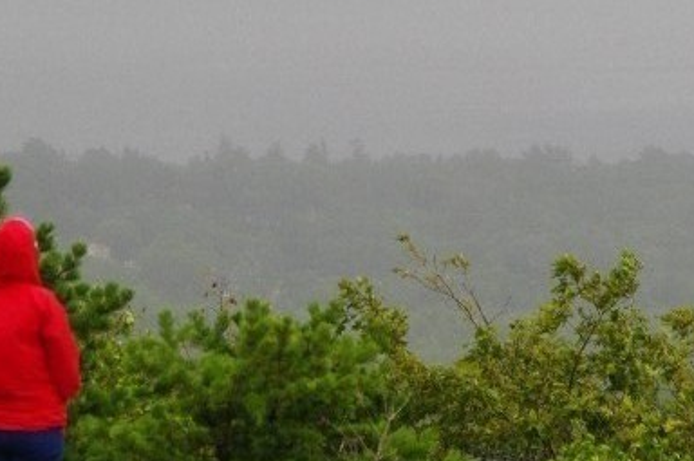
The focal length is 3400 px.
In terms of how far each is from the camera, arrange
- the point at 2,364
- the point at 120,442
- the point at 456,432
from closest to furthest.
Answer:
1. the point at 2,364
2. the point at 120,442
3. the point at 456,432

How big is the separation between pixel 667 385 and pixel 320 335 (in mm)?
22144

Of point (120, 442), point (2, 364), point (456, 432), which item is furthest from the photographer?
point (456, 432)

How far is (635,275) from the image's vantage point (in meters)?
53.8

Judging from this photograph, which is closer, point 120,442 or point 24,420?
point 24,420

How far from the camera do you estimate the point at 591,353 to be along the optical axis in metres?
54.4

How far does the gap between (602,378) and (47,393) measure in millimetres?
39259

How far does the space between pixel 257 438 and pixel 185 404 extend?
91cm

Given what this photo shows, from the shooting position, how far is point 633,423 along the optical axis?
50.1m

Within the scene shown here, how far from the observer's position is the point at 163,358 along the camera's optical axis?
33727mm

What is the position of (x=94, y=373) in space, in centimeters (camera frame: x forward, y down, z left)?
(3813, 160, 283)

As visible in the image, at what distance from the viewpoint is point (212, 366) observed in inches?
1284

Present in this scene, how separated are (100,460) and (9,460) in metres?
16.1

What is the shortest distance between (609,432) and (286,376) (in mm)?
19778

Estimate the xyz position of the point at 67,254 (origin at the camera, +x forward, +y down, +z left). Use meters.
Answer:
(36.19, 0.25, 2.97)

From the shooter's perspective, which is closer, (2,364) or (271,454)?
(2,364)

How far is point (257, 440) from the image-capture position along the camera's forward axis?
3223 centimetres

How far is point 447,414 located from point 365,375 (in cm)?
1941

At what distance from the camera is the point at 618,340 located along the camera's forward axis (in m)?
53.1

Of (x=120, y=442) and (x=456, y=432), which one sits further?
(x=456, y=432)

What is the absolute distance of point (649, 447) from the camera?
4464cm

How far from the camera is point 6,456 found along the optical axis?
15.5m

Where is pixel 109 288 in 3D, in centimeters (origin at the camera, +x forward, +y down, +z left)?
(3533, 60, 247)
